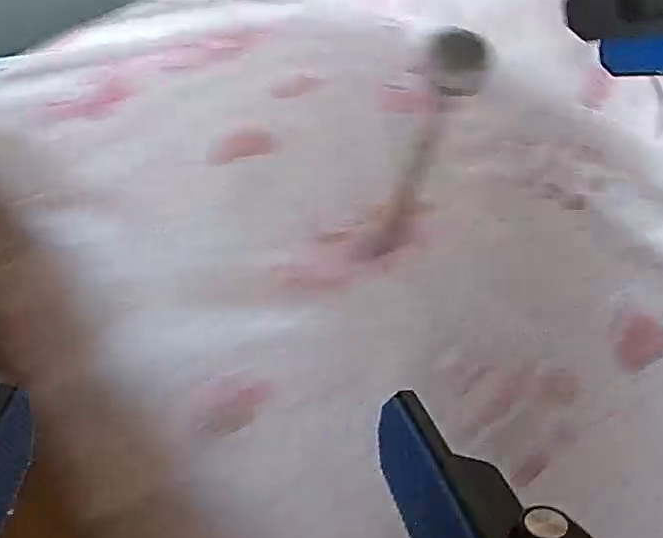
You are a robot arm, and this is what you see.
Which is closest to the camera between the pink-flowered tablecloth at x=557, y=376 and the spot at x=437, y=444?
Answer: the spot at x=437, y=444
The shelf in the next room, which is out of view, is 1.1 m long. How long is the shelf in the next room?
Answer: 1.1 m
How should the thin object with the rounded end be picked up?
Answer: Grip it gently by its thin shaft.
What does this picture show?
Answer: A blurry close view of white fabric with pink markings, with a thin object with a rounded end on it and blue and black gripper parts at the edges.
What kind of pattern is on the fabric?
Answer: It has scattered pink and reddish blotches on a white background.
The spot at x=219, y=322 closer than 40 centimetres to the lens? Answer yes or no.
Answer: yes
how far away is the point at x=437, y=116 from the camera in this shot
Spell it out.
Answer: thirty-three centimetres
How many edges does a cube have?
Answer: Twelve edges
